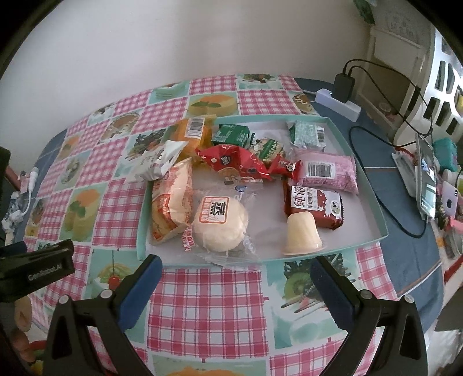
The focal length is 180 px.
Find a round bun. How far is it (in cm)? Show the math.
Location: (220, 226)
Edge pixels: (211, 250), (229, 196)
Size in the image = sqrt((229 - 211)^2 + (250 - 196)^2) = 57 px
Real size: about 5.3 cm
Distance from the camera = focal length * real size / size in the image = 180 * 5.3 / 57 = 16.7 cm
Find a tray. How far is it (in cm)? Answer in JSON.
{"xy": [359, 212], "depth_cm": 20.1}
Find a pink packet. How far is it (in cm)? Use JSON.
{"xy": [327, 171], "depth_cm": 19.7}
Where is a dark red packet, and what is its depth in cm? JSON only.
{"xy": [315, 205], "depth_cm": 18.4}
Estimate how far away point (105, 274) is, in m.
0.18
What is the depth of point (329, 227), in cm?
18.4
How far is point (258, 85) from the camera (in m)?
0.39
